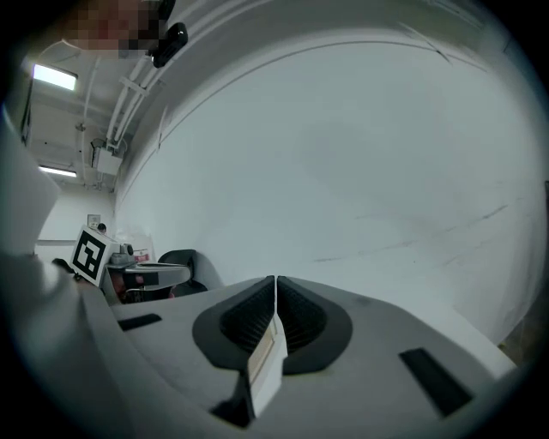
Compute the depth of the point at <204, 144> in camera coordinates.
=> Around 65.9 cm
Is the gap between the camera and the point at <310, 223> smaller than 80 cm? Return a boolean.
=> True
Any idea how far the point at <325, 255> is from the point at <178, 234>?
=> Around 83.1 cm
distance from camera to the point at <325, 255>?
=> Around 39.6 cm
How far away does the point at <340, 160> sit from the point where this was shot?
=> Around 39.2 cm
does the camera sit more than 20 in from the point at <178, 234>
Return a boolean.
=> True
